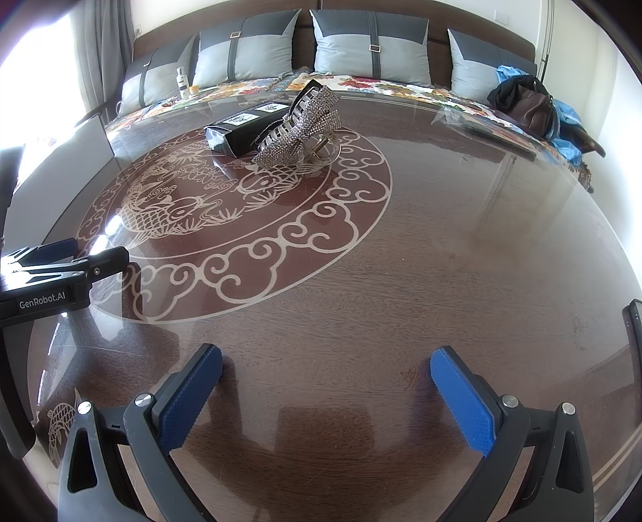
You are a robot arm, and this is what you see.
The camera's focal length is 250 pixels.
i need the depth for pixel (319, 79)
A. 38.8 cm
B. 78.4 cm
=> B
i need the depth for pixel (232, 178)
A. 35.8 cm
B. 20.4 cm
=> B
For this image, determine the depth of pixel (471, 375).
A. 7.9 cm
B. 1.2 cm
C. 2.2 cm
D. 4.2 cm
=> A
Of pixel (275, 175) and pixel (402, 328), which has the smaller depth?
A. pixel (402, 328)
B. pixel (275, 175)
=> A
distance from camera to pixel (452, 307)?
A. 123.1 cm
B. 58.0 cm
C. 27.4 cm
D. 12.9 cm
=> D
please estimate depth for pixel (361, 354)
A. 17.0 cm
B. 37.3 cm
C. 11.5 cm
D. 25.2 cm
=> C
